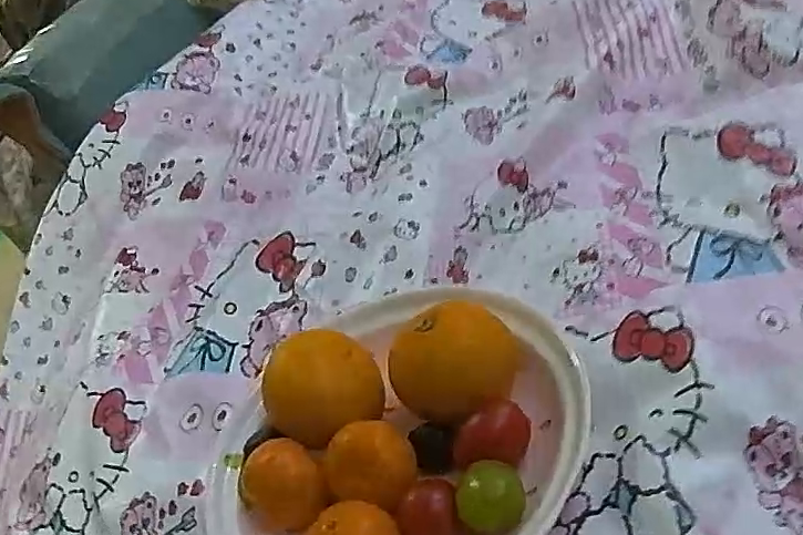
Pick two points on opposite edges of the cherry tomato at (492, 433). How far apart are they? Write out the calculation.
Real span ≈ 3.3 cm
Edges: (456, 435), (530, 431)
Span in the image = √((530 − 456)² + (435 − 431)²) = 74 px
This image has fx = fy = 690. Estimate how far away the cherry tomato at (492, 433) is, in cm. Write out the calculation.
Depth = focal length × real span / span in the image = 690 × 3.3 / 74 = 30.8 cm
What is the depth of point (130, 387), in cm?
42.7
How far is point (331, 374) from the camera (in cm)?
33.4
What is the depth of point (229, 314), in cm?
44.7
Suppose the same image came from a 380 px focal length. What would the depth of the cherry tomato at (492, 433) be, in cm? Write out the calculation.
Depth = focal length × real span / span in the image = 380 × 3.3 / 74 = 16.9 cm
